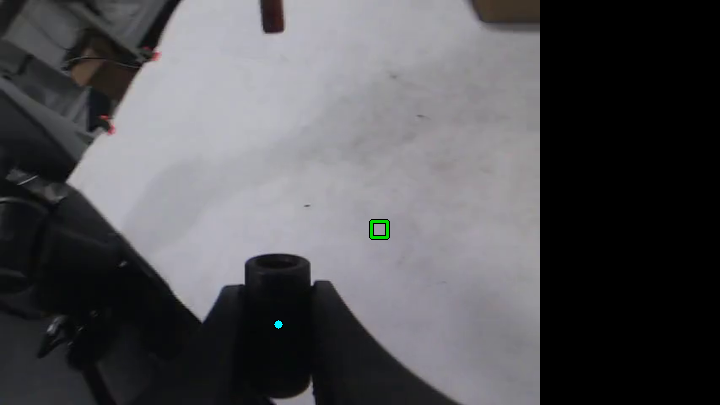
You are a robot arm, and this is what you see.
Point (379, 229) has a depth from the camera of 35 cm.
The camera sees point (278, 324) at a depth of 10 cm.
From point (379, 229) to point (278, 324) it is 27 cm.
